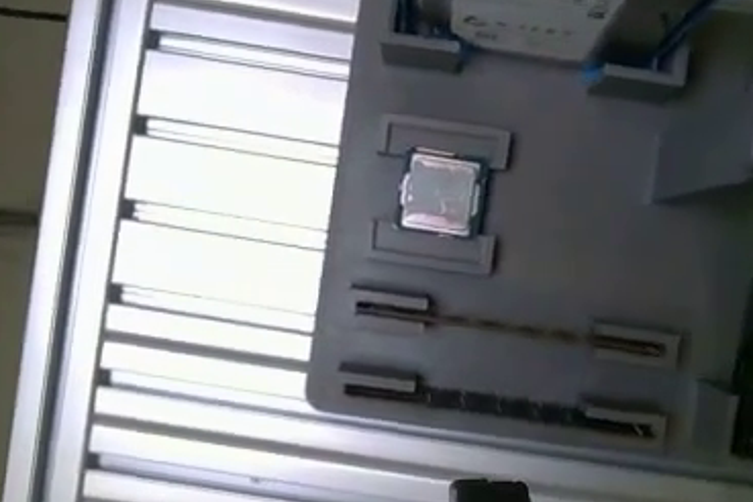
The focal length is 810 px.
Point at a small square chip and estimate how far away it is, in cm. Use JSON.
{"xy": [441, 186], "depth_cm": 35.1}
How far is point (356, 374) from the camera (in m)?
0.345
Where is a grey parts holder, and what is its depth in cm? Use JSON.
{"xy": [582, 319], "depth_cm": 36.5}
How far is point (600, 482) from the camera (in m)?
0.377
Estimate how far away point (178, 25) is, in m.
0.366
